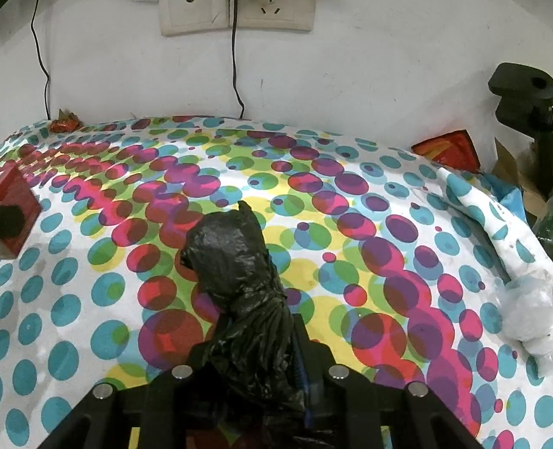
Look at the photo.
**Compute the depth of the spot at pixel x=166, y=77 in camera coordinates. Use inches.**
10.9

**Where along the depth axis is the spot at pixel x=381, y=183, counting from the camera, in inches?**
8.9

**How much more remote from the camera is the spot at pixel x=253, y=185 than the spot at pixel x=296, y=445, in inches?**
5.3

